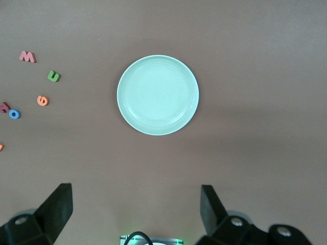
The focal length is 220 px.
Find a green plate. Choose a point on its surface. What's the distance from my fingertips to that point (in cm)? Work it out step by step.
Where the fingertips would meet: pixel (138, 189), depth ≈ 16.4 cm
Green plate: pixel (157, 95), depth ≈ 55.1 cm
Forward = object depth - fingertip depth = 55.1 - 16.4 = 38.7 cm
Right of the fingertips ≈ 2.2 cm
Down from the fingertips ≈ -9.7 cm
Distance = √(forward² + right² + down²) = √(38.7² + 2.2² + (-9.7)²) = 40.0 cm
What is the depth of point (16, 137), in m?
0.594
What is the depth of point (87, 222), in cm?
66.1
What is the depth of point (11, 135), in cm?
59.3
